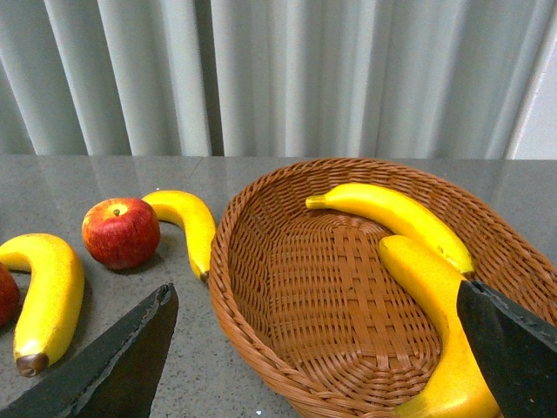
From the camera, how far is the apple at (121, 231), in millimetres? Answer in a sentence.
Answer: From where the picture was taken, the apple at (121, 231) is about 329 millimetres away.
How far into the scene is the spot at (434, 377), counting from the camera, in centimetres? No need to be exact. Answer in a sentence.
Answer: The spot at (434, 377) appears at a camera distance of 21 centimetres.
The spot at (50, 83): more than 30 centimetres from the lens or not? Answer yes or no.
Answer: Yes.
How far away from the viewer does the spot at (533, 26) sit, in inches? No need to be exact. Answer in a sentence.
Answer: In this image, the depth of the spot at (533, 26) is roughly 21 inches.
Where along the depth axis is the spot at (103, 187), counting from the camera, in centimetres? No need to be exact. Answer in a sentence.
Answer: In this image, the depth of the spot at (103, 187) is roughly 53 centimetres.
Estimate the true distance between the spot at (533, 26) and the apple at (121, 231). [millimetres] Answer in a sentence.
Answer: The straight-line distance between the spot at (533, 26) and the apple at (121, 231) is 666 millimetres.
